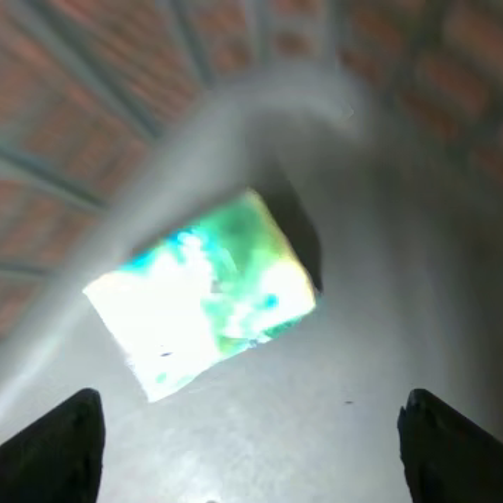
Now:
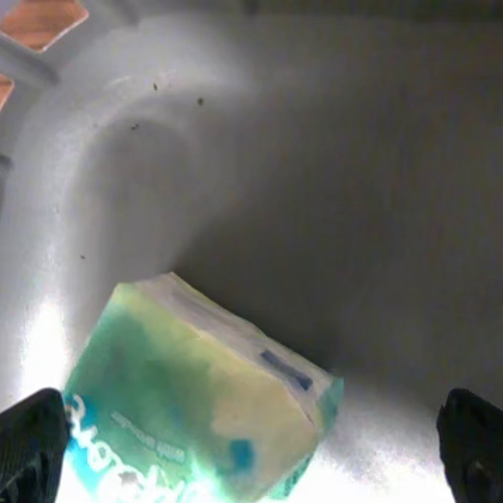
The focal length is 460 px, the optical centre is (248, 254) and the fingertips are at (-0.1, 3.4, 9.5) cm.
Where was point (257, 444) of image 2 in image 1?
[279, 299]
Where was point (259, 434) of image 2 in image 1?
[282, 295]
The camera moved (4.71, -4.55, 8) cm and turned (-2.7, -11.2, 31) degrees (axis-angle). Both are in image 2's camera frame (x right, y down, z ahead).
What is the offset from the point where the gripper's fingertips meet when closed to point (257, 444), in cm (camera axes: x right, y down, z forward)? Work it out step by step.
In image 1: (279, 299)
Lens distortion: small
Without the rotation = (279, 299) rotated by (2.7, 11.2, -31) degrees = (381, 232)
Shift in y = 232 - 444 = -212 px
Pixels from centre = 232 - 254 = -22 px
Depth = (focal length · move down - pixels from centre · move ahead) / shift = (460 · (-4.55) - (-22) · 8) / (-212) = (-2093 - (-176)) / (-212) = -1917 / (-212) = 9.0 cm
Right of the camera = (x - centre x) · depth / focal length = (257 - 248) · 9.0 / 460 = 0.2 cm
Down from the camera = (y - centre y) · depth / focal length = (444 - 254) · 9.0 / 460 = 3.7 cm
Offset = (right, down, depth) - fingertips = (0.2, 3.7, 9.0) - (-0.1, 3.4, 9.5) = (0.3, 0.3, -0.5) cm
Is that point where the fingertips would close? yes
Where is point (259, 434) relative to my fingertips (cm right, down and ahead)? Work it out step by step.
In image 1: (282, 295)
Lens distortion: small
Without the rotation = (282, 295) rotated by (2.7, 11.2, -31) degrees = (382, 227)
Shift in y = 227 - 434 = -207 px
Pixels from centre = 227 - 254 = -27 px
Depth = (focal length · move down - pixels from centre · move ahead) / shift = (460 · (-4.55) - (-27) · 8) / (-207) = (-2093 - (-216)) / (-207) = -1877 / (-207) = 9.1 cm
Right of the camera = (x - centre x) · depth / focal length = (259 - 248) · 9.1 / 460 = 0.2 cm
Down from the camera = (y - centre y) · depth / focal length = (434 - 254) · 9.1 / 460 = 3.6 cm
Offset = (right, down, depth) - fingertips = (0.2, 3.6, 9.1) - (-0.1, 3.4, 9.5) = (0.3, 0.2, -0.4) cm
Is that point where the fingertips would close? yes
